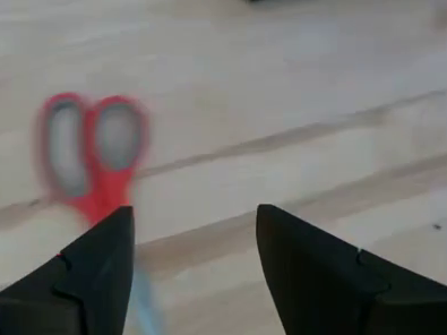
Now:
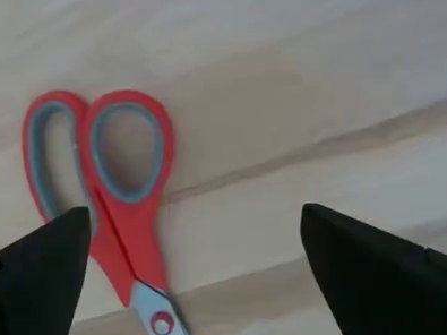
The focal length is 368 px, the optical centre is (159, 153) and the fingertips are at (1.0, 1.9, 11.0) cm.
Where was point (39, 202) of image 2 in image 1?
[47, 171]
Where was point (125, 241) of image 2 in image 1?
[106, 199]
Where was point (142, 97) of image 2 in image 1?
[133, 103]
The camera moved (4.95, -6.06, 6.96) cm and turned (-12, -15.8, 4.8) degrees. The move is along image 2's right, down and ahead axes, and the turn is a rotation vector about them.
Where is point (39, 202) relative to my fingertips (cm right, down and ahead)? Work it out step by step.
In image 1: (47, 171)
Lens distortion: small
With the camera's turn undone = (47, 171) rotated by (12, 15.8, -4.8) degrees = (150, 99)
Shift in x = 150 - 39 = 111 px
Pixels from centre = 150 - 159 = -9 px
Depth = (focal length * move right - pixels from centre * move ahead) / shift = (368 * 4.95 - (-9) * 6.96) / 111 = (1821.6 - (-62.64)) / 111 = 1884.24 / 111 = 17.0 cm
Right of the camera = (x - centre x) * depth / focal length = (39 - 159) * 17.0 / 368 = -5.5 cm
Down from the camera = (y - centre y) * depth / focal length = (202 - 153) * 17.0 / 368 = 2.3 cm
From the fingertips = (right, down, depth) - fingertips = (-5.5, 2.3, 17.0) - (1.0, 1.9, 11.0) = (-6.5, 0.4, 6.0) cm
If I closed now, would that point be between the fingertips? no
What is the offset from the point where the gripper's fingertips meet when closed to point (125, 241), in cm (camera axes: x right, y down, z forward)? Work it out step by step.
In image 1: (106, 199)
Lens distortion: small
With the camera's turn undone = (106, 199) rotated by (12, 15.8, -4.8) degrees = (209, 121)
Shift in y = 121 - 241 = -120 px
Pixels from centre = 121 - 153 = -32 px
Depth = (focal length * move down - pixels from centre * move ahead) / shift = (368 * (-6.06) - (-32) * 6.96) / (-120) = (-2230.08 - (-222.72)) / (-120) = -2007.36 / (-120) = 16.7 cm
Right of the camera = (x - centre x) * depth / focal length = (125 - 159) * 16.7 / 368 = -1.5 cm
Down from the camera = (y - centre y) * depth / focal length = (241 - 153) * 16.7 / 368 = 4.0 cm
From the fingertips = (right, down, depth) - fingertips = (-1.5, 4.0, 16.7) - (1.0, 1.9, 11.0) = (-2.5, 2.1, 5.7) cm
If I closed now, would that point be between the fingertips? no
